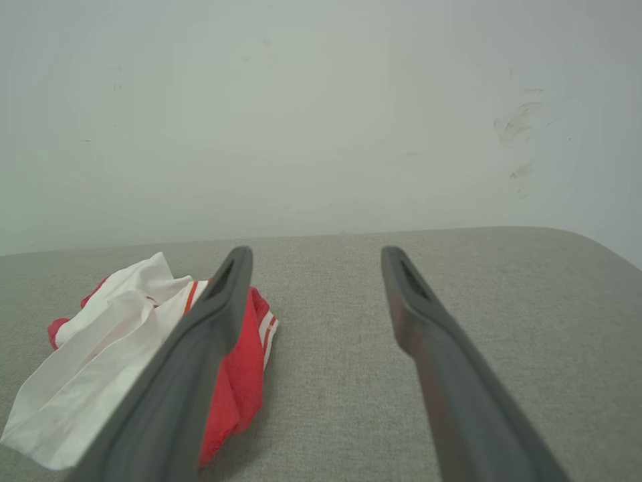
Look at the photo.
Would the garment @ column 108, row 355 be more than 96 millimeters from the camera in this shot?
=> Yes.
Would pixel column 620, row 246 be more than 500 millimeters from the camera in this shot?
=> Yes.
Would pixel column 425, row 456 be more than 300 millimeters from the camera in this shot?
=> No.
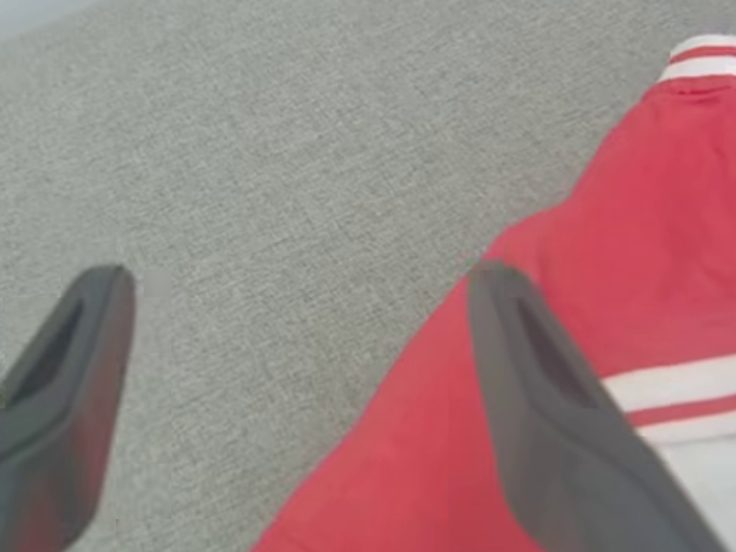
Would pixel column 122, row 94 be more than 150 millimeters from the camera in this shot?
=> Yes.
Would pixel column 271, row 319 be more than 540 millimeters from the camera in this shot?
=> No.
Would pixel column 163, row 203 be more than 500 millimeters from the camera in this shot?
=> No.
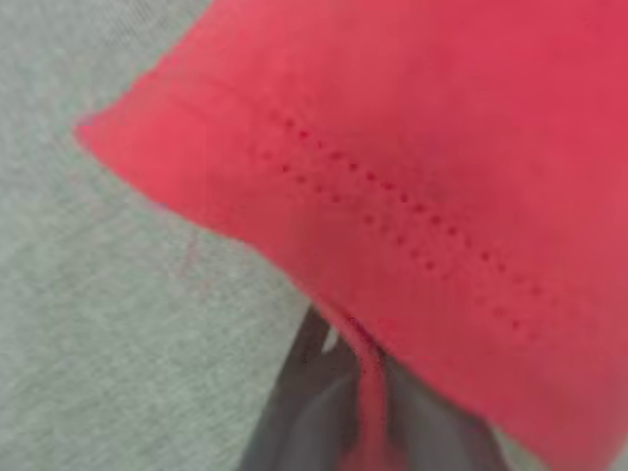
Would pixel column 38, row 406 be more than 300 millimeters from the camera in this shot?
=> No.
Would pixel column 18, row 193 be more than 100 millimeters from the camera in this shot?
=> Yes.
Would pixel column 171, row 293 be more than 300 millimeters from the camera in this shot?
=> No.
